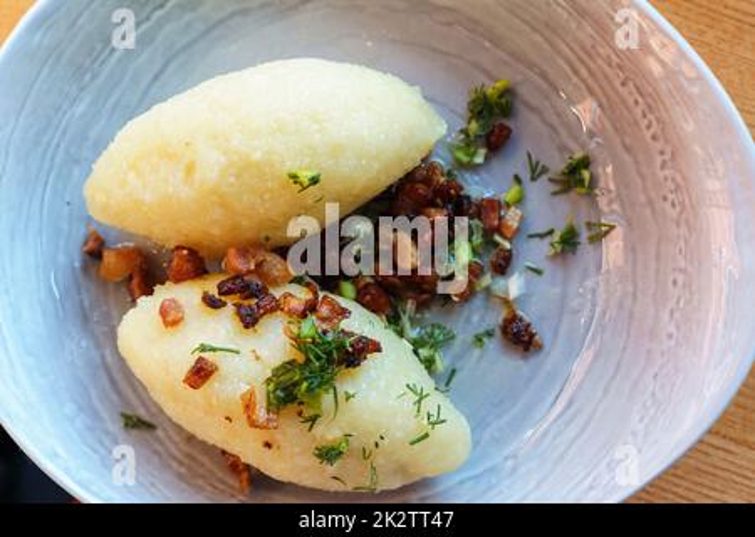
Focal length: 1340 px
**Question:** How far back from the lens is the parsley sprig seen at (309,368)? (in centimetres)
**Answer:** about 40.2 cm

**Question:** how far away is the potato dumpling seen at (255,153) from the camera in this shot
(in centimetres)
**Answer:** about 41.2 cm

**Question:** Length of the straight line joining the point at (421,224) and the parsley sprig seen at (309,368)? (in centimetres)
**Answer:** about 7.4 cm

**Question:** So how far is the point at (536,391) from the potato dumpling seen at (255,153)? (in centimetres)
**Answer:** about 12.7 cm

